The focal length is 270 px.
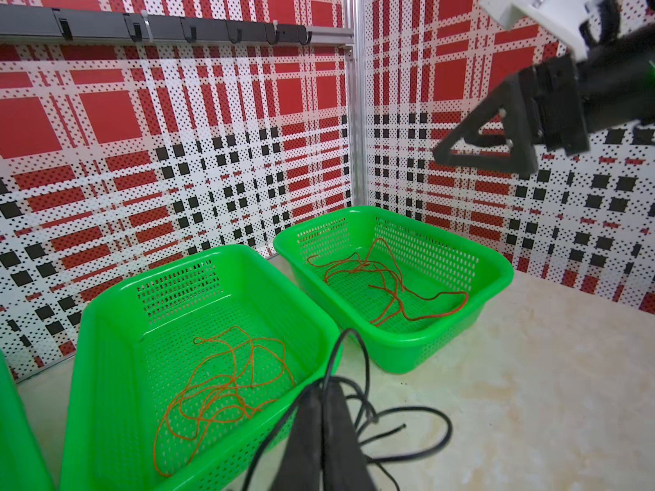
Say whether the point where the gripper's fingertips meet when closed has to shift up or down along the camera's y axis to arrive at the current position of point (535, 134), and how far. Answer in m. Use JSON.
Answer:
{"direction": "up", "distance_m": 0.123}

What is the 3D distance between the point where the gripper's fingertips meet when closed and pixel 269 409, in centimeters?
18.6

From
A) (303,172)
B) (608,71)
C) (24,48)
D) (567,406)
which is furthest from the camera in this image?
(303,172)

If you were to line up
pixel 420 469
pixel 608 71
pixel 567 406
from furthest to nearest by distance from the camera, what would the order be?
pixel 567 406 → pixel 420 469 → pixel 608 71

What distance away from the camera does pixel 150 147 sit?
501 mm

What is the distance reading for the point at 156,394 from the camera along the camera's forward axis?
38.0 centimetres

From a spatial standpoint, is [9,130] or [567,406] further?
[9,130]

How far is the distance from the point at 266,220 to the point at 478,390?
22.08 inches

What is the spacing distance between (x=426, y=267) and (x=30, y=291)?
0.695 metres

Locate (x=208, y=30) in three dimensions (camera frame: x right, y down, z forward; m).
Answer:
(-0.207, -0.351, 0.470)

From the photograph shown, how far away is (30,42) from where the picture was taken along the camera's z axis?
362 mm

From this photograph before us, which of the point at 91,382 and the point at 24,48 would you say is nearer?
the point at 91,382

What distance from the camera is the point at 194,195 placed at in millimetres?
581

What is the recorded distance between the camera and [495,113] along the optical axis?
208 millimetres

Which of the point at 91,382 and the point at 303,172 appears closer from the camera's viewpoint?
the point at 91,382

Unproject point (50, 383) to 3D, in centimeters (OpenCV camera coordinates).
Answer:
(-44.8, 20.8, 43.4)

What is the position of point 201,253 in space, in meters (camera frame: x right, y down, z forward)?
(-0.245, 0.015, 0.527)

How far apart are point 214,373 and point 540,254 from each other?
0.657 meters

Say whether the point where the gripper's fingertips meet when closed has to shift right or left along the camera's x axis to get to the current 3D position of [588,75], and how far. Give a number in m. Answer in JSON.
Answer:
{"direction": "right", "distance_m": 0.180}

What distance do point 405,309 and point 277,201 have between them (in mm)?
420

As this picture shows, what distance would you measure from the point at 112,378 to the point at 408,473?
0.364 meters

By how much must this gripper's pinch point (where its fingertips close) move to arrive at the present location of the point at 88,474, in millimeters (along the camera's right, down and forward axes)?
(-189, 121, 120)

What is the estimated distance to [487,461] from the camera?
11.37 inches

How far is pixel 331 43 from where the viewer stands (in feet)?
2.140

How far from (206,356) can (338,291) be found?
253 mm

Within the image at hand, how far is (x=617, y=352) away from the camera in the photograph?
386mm

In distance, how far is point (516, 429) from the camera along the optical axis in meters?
0.313
